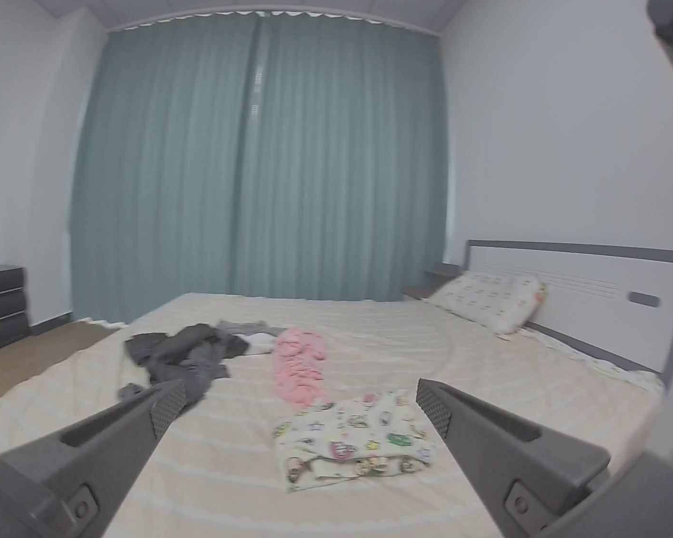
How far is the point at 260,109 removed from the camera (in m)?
1.631

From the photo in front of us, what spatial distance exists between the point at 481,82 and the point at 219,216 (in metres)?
2.249

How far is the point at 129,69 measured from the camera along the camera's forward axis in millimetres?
1315

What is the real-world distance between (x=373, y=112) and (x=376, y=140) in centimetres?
25.1

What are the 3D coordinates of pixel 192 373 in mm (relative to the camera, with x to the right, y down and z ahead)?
(-342, 260, 510)

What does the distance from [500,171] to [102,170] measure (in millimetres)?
3035

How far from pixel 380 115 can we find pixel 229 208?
1.417 m

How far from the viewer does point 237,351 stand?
0.739 metres

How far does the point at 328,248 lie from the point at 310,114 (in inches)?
41.61

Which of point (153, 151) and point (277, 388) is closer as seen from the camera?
point (277, 388)

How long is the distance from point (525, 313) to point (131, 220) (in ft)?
8.594

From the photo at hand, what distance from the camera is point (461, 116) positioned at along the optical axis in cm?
176.1

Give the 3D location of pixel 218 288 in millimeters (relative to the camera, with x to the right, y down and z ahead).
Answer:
(-866, 148, 1696)

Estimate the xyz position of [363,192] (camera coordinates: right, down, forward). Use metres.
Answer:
(0.215, -0.585, 1.862)

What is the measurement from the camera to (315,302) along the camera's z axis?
4.965 feet

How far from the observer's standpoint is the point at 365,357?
0.818 meters

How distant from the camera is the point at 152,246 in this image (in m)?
1.567

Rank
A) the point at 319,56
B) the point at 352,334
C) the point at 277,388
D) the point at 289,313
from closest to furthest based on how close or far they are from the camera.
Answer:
the point at 277,388
the point at 352,334
the point at 289,313
the point at 319,56

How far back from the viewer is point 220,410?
0.467m

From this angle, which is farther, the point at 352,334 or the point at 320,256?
the point at 320,256

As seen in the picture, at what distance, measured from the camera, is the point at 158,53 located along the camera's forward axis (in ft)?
4.452

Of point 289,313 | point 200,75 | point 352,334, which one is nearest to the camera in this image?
point 352,334

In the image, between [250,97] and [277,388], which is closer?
[277,388]
